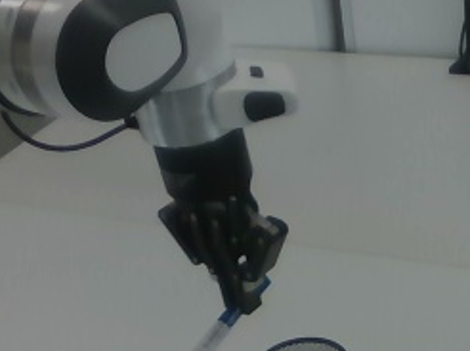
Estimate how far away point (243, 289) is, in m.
1.01
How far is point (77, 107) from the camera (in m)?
0.80
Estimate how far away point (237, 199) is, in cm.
94.3
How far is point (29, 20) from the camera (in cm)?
79.0
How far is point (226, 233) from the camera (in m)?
0.97
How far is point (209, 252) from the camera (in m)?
1.00
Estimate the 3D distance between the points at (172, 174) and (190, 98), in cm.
7.5
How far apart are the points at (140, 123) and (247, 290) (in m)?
0.18
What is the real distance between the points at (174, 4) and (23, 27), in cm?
10.9
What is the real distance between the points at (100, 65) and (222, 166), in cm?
16.6
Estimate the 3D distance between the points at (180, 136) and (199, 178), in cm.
4.2
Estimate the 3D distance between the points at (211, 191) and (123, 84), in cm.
15.3
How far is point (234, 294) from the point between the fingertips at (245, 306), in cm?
1.5
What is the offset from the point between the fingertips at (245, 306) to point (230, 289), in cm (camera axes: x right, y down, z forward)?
-1.3, -1.5, -0.8
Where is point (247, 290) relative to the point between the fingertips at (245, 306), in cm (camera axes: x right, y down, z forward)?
0.3, -1.3, -2.7
